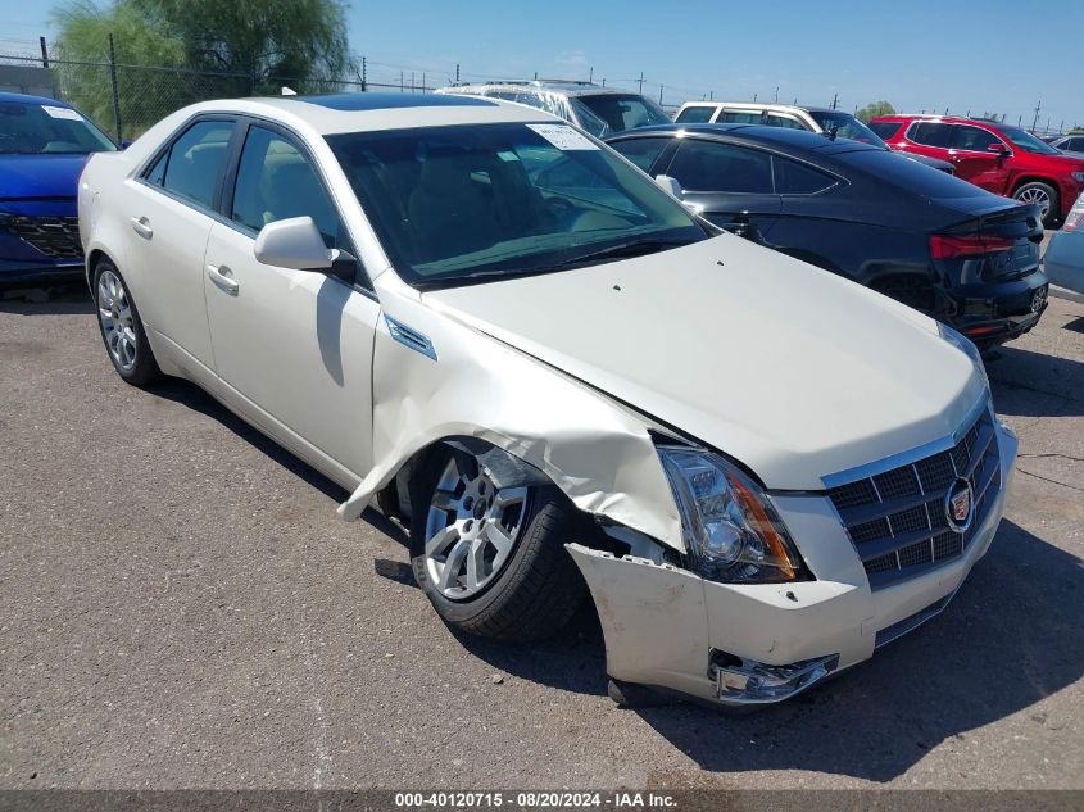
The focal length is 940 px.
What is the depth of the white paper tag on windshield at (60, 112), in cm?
867.2
